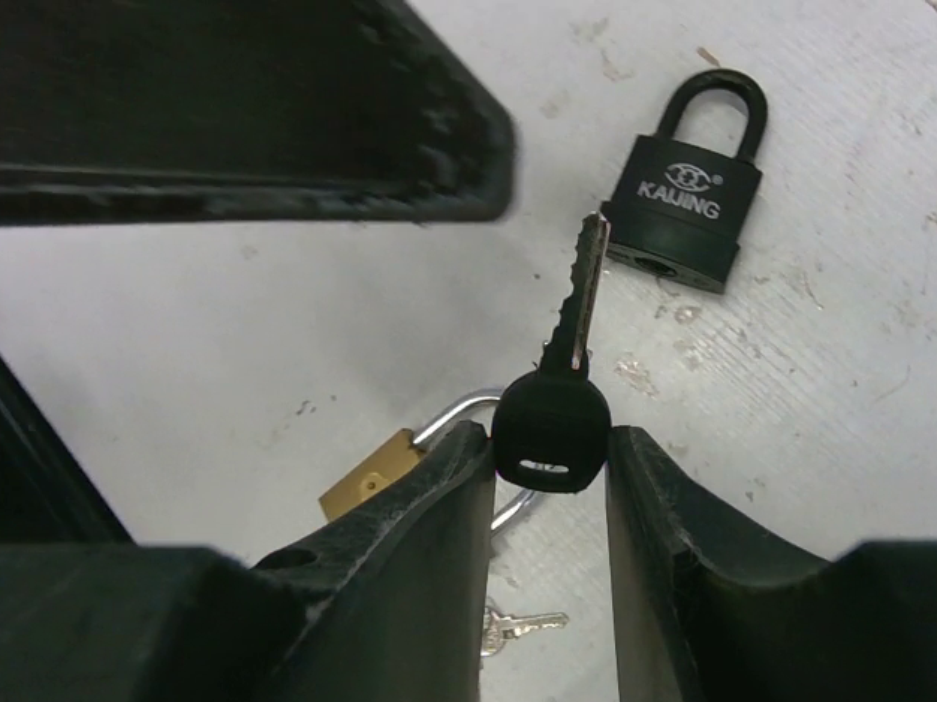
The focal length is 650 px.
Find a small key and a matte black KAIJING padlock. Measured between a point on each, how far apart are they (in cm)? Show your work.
Small key: at (503, 627), depth: about 26.9 cm
Matte black KAIJING padlock: at (675, 210), depth: about 24.6 cm
Offset across the image: about 18.1 cm
Depth offset = 26.9 - 24.6 = 2.3 cm
Distance = sqrt(offset across the image^2 + depth offset^2) = sqrt(18.1^2 + 2.3^2) = 18.2 cm
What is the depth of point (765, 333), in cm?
26.0
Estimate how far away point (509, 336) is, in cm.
28.3
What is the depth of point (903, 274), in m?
0.252
